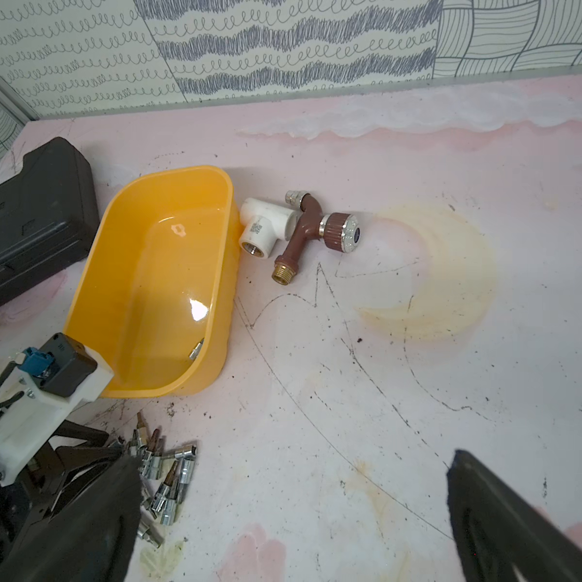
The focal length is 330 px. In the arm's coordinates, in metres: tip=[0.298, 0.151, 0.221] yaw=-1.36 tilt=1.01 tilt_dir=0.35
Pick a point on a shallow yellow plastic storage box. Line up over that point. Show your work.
Shallow yellow plastic storage box: at (154, 296)
Going straight down, the gripper lands at: (347, 483)
Error right in the picture ≈ -0.216 m
Error up in the picture ≈ 0.183 m
Picture right, in the arm's axes = (cos(yaw), sin(yaw)) = (cos(-1.36), sin(-1.36)) = (0.209, -0.978)
Picture up, in the arm's axes = (-sin(yaw), cos(yaw)) = (0.978, 0.209)
Move = error right × picture right + error up × picture up = -0.216 × (0.209, -0.978) + 0.183 × (0.978, 0.209) = (0.134, 0.249) m
New position = tip + move = (0.298, 0.151) + (0.134, 0.249) = (0.432, 0.400) m
Distance to move = √(0.134² + 0.249²) = 0.283 m
Lined up before the move (within 0.02 m)? 0.283 ≥ 0.02, so no
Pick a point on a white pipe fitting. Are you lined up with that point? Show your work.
White pipe fitting: at (270, 221)
Going straight down, the gripper lands at: (347, 483)
Error right in the picture ≈ -0.062 m
Error up in the picture ≈ 0.236 m
Picture right, in the arm's axes = (cos(yaw), sin(yaw)) = (cos(-1.36), sin(-1.36)) = (0.209, -0.978)
Picture up, in the arm's axes = (-sin(yaw), cos(yaw)) = (0.978, 0.209)
Move = error right × picture right + error up × picture up = -0.062 × (0.209, -0.978) + 0.236 × (0.978, 0.209) = (0.218, 0.110) m
New position = tip + move = (0.298, 0.151) + (0.218, 0.110) = (0.516, 0.261) m
Distance to move = √(0.218² + 0.110²) = 0.244 m
Lined up (within 0.02 m)? 0.244 ≥ 0.02, so no
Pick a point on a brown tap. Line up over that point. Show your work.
Brown tap: at (335, 227)
Going straight down, the gripper lands at: (347, 483)
Error right in the picture ≈ 0.009 m, after correcting for the viewing angle (in raw pixels, the point is left of the landing spot)
Error up in the picture ≈ 0.214 m
Picture right, in the arm's axes = (cos(yaw), sin(yaw)) = (cos(-1.36), sin(-1.36)) = (0.209, -0.978)
Picture up, in the arm's axes = (-sin(yaw), cos(yaw)) = (0.978, 0.209)
Move = error right × picture right + error up × picture up = 0.009 × (0.209, -0.978) + 0.214 × (0.978, 0.209) = (0.211, 0.036) m
New position = tip + move = (0.298, 0.151) + (0.211, 0.036) = (0.509, 0.187) m
Distance to move = √(0.211² + 0.036²) = 0.214 m
Lined up before the move (within 0.02 m)? 0.214 ≥ 0.02, so no
